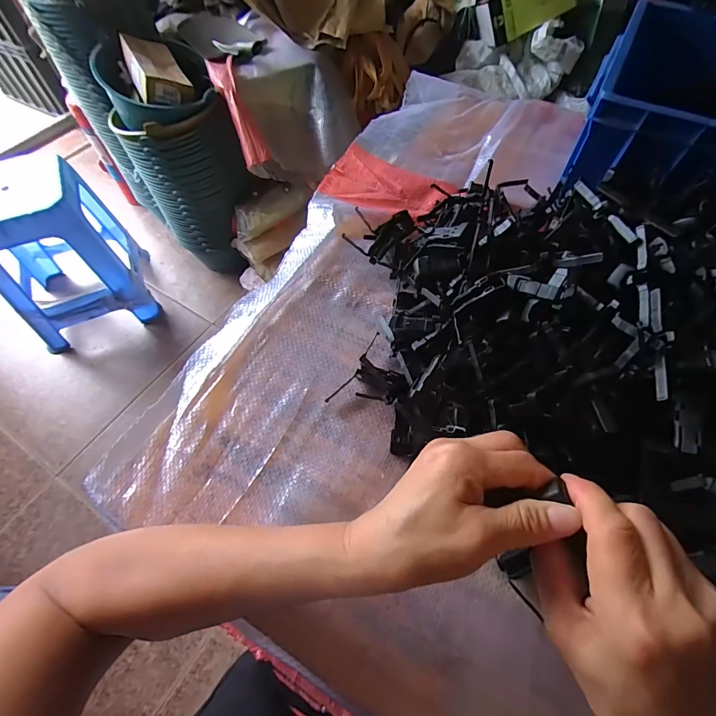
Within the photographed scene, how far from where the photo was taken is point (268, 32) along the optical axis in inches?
45.34

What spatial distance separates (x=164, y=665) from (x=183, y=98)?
52.42 inches

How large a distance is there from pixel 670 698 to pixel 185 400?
0.36 metres

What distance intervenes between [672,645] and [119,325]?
148.3 centimetres

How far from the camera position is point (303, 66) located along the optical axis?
1.09 m

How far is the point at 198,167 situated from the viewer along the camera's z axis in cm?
110.2

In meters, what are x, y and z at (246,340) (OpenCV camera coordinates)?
(-0.110, -0.018, 0.378)

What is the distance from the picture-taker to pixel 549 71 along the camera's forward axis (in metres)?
1.22

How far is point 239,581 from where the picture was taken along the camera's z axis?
0.21 m

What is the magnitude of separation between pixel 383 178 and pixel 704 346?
0.38 m

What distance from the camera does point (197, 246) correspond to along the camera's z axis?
4.227ft

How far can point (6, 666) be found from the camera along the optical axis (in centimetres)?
18.9

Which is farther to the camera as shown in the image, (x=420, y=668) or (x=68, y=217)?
(x=68, y=217)

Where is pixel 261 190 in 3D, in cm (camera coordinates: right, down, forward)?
(-29.8, -51.6, 118.2)

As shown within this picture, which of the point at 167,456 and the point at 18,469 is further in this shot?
the point at 18,469

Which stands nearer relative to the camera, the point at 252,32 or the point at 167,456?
the point at 167,456

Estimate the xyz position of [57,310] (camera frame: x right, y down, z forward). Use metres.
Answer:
(-0.925, -0.146, 1.179)

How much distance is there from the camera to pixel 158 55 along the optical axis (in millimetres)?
1013

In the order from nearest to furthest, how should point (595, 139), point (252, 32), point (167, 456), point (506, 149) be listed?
point (167, 456)
point (595, 139)
point (506, 149)
point (252, 32)

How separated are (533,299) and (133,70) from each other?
119.1 cm

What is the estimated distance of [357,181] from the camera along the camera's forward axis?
1.605ft

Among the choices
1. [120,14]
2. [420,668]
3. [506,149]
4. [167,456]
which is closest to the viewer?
[420,668]

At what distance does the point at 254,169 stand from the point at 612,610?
3.807 feet
